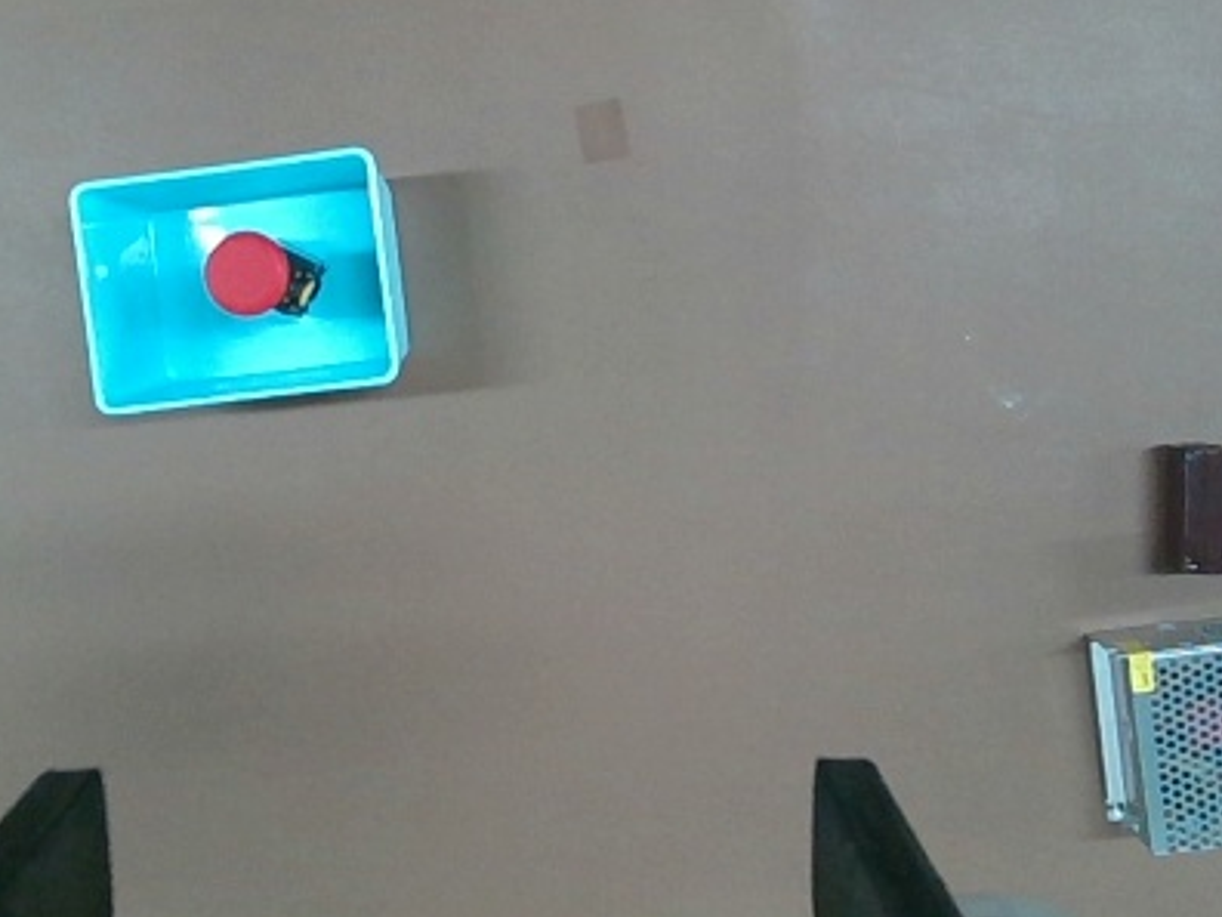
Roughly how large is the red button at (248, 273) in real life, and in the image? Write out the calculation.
Actual span ≈ 3.9 cm
Edge pixels: (205, 273), (291, 273)
Span in the image = 291 - 205 = 86 px
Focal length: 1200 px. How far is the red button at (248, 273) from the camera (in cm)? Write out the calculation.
Depth = focal length * actual span / span in the image = 1200 * 3.9 / 86 = 54.4 cm
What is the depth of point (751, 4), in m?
0.595
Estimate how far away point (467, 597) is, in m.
0.616
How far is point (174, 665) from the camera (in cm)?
62.6
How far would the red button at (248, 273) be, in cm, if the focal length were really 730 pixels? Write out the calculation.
Depth = focal length * actual span / span in the image = 730 * 3.9 / 86 = 33.1 cm
